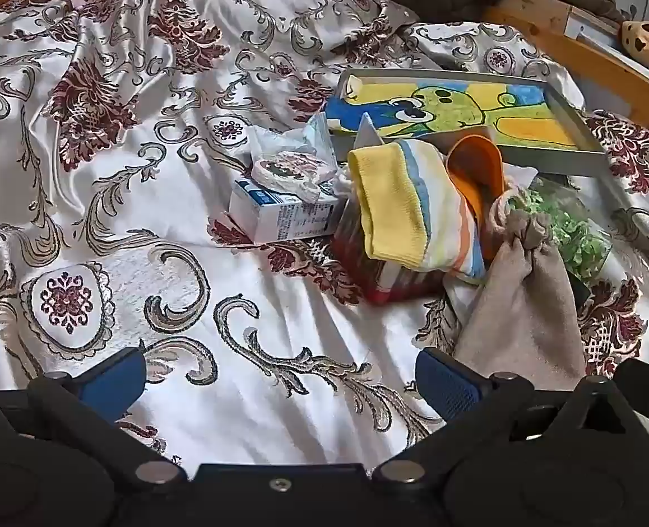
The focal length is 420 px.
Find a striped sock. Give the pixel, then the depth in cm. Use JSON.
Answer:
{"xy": [415, 213], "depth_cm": 28.6}

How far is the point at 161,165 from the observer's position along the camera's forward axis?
14.60 inches

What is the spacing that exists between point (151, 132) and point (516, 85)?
1.913ft

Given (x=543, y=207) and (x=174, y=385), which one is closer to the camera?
(x=174, y=385)

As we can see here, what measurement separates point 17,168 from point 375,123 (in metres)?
0.456

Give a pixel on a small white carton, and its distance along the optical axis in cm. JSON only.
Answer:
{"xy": [281, 212], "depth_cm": 34.5}

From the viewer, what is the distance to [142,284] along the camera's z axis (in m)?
0.262

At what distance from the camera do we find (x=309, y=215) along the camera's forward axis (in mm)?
365

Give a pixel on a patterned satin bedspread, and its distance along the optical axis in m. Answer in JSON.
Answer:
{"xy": [107, 212], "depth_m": 0.310}

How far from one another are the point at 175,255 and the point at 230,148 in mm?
198

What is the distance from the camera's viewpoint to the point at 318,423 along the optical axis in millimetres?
221

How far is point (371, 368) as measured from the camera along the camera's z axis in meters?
0.260

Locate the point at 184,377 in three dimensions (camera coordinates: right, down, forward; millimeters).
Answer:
(-79, 65, 224)

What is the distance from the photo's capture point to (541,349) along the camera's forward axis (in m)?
0.287

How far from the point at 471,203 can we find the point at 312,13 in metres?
0.602

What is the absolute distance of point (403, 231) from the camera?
285 mm

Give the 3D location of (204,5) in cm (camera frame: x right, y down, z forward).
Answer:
(-20.7, -46.9, 63.7)

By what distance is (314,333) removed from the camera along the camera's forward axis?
0.878ft

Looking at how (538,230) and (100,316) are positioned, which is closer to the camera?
(100,316)

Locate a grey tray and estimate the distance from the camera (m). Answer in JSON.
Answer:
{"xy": [556, 156], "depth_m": 0.444}

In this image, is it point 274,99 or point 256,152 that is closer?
point 256,152

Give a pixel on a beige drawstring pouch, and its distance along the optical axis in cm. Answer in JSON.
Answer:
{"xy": [523, 306], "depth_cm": 28.6}
